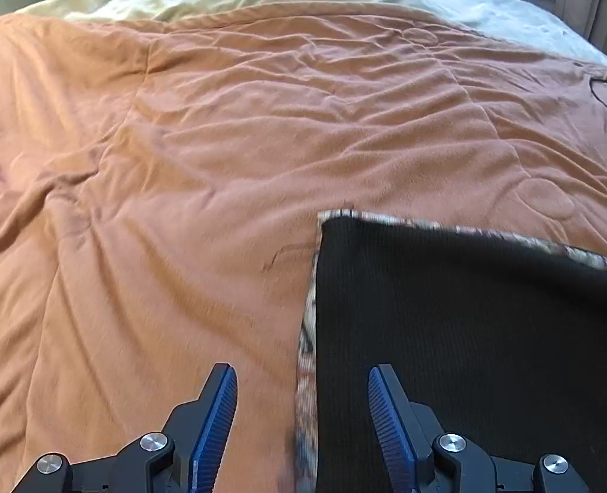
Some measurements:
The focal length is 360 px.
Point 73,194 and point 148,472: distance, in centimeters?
27 cm
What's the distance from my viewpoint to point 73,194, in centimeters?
25 cm
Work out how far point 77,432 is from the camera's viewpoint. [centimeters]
15 cm
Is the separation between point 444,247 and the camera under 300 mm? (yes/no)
Yes
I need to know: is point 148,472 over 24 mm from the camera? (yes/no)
Yes
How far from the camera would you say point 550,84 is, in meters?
0.39 m
